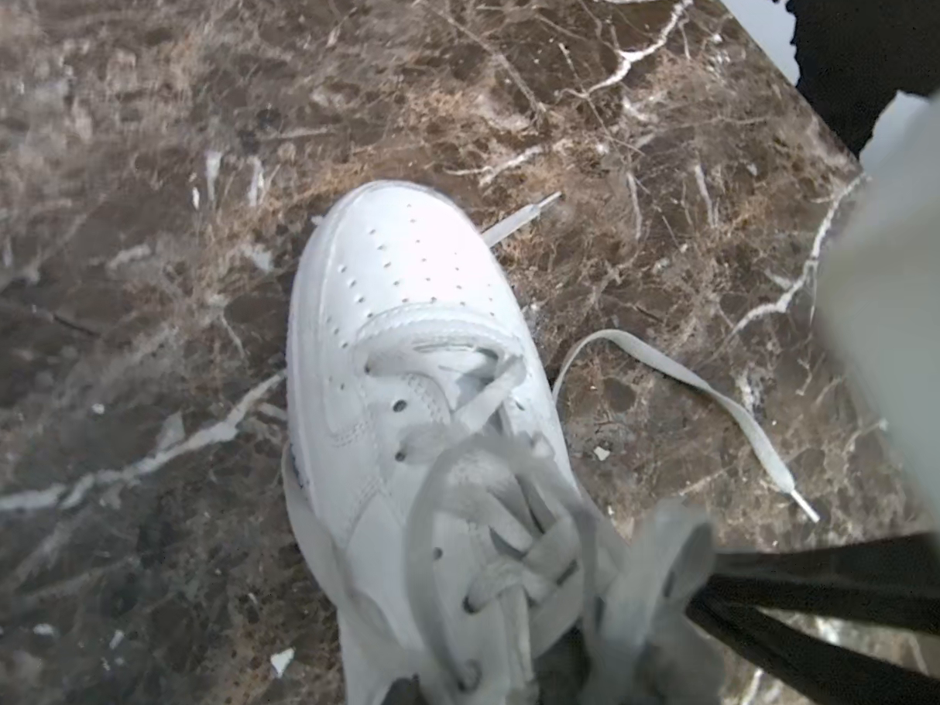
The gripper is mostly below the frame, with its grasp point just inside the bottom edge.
Query: TCP to the white sneaker seen at (423, 422), side/vertical/depth components?
[A] 1.2 centimeters to the left; 2.5 centimeters up; 5.2 centimeters forward
[B] 1.2 centimeters to the left; 2.5 centimeters down; 5.2 centimeters forward
Result: A
